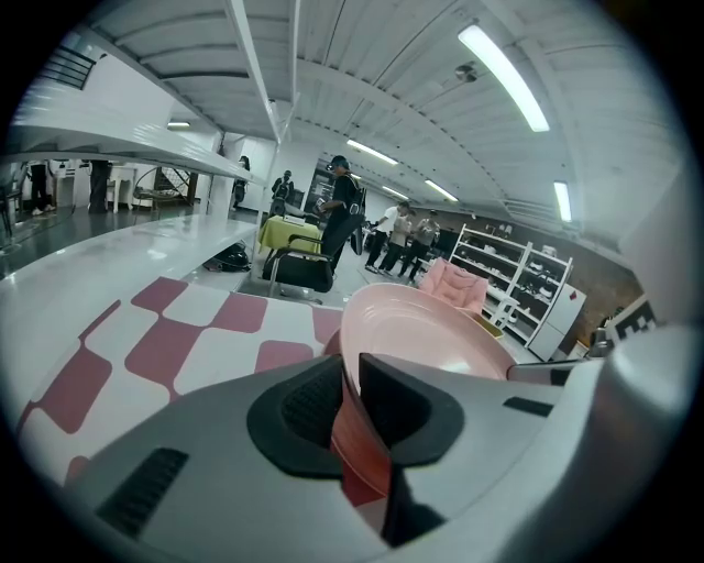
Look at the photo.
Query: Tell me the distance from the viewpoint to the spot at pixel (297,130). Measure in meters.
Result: 3.398 meters
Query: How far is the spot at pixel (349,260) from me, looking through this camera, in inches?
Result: 150.0 inches
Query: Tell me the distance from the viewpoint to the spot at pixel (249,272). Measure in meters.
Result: 1.456 meters
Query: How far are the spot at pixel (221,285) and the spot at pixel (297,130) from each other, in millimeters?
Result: 4532 millimeters
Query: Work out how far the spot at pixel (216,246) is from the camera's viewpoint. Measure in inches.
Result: 27.0 inches
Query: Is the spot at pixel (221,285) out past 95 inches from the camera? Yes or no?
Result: No
